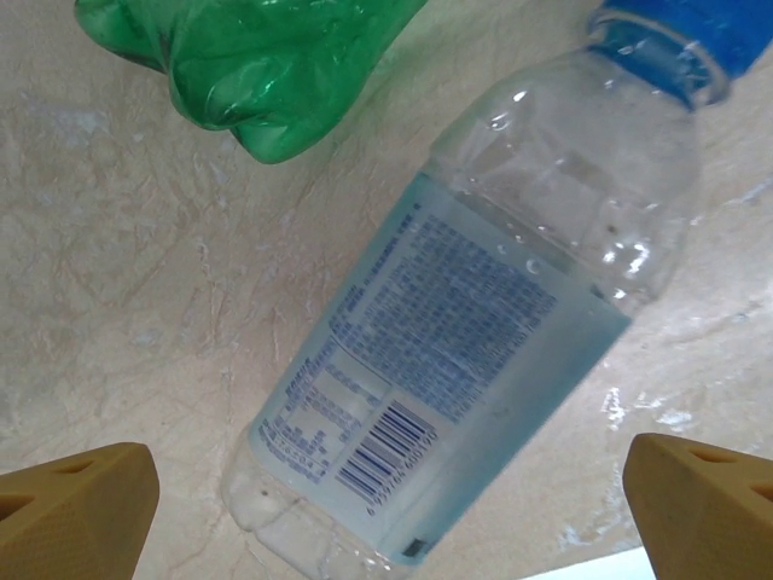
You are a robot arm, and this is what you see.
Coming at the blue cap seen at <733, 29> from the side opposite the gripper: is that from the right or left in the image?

Right.

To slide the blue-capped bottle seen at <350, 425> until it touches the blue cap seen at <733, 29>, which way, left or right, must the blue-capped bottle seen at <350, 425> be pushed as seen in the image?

Right.

